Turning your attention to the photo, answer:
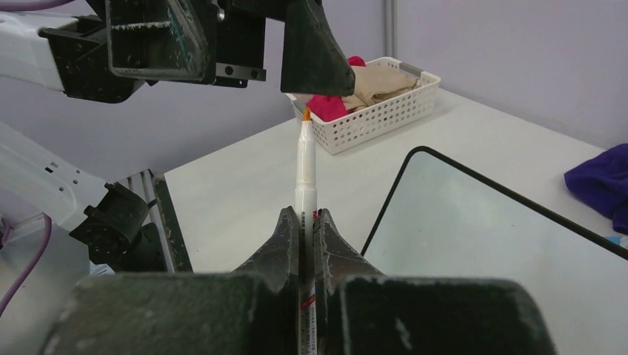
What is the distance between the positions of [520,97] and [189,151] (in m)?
0.758

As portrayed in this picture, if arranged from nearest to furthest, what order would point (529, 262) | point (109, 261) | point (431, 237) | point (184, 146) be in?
point (529, 262) → point (431, 237) → point (109, 261) → point (184, 146)

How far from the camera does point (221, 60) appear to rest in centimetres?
22.5

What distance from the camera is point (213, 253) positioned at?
1.718 feet

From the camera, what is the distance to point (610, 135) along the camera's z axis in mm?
550

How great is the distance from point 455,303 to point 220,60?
0.750ft

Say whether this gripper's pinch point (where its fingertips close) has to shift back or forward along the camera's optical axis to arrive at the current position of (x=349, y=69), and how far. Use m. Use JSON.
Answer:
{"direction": "forward", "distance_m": 0.032}

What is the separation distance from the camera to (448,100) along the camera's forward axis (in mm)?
771

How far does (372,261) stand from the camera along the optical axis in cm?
37.3

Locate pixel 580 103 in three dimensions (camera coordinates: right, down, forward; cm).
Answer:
(48.0, -13.6, 56.9)

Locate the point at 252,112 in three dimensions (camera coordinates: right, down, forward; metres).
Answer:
(-0.153, -0.169, 0.823)

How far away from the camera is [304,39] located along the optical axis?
20.7cm

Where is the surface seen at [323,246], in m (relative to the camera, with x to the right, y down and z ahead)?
(0.003, 0.020, 0.096)

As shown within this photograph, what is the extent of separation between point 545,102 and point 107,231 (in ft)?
2.567

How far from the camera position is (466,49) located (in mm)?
720

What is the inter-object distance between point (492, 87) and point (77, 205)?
0.794m

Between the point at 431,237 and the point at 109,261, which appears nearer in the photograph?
the point at 431,237

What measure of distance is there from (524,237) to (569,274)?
0.036 m

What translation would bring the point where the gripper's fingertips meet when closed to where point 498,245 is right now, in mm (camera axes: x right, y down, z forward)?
(154, 39, 111)

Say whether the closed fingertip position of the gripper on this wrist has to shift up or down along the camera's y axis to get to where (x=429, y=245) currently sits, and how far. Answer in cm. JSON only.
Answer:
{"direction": "down", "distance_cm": 4.9}

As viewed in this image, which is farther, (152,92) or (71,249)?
(152,92)

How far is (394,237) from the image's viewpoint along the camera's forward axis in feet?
1.144

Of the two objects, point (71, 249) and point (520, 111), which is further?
point (520, 111)

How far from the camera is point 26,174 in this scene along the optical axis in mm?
369

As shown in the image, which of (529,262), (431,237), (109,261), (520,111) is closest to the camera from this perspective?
(529,262)

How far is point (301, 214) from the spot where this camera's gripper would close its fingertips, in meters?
0.017

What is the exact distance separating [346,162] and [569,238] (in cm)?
44.6
